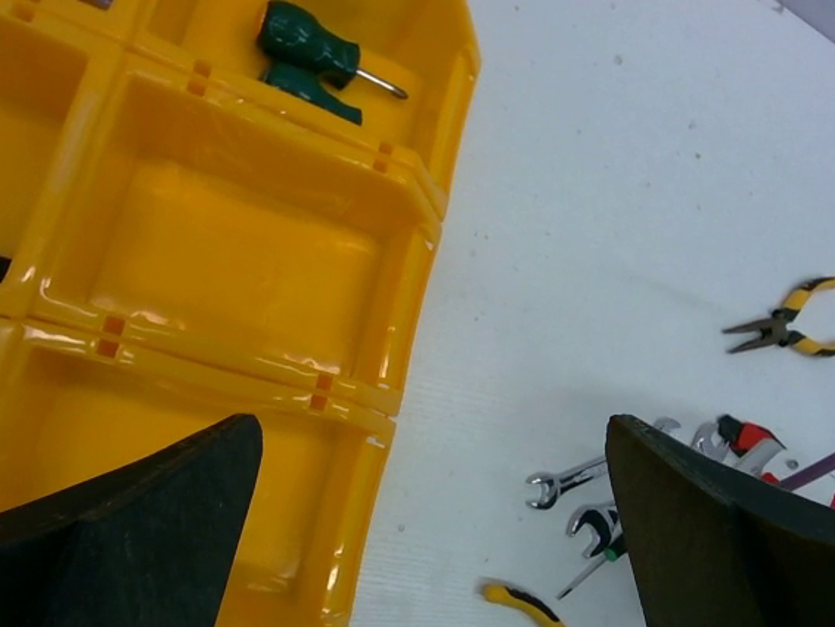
Estimate the left/right move needed to align the gripper with the green-handled screwdriver at (x=310, y=50). Answer in inches. Answer: Left by 3.0 in.
Determine if the yellow tray at (x=407, y=282) is positioned left of the end effector. Answer: Yes.
Project the fingertip-to-yellow tray at (x=407, y=282) vector onto the approach axis: how long is it? Answer in inches. Answer: 6.2 in.
I need the approach-axis distance from the fingertips to the green-handled screwdriver at (x=310, y=50). Answer in inches. Answer: 10.2 in.
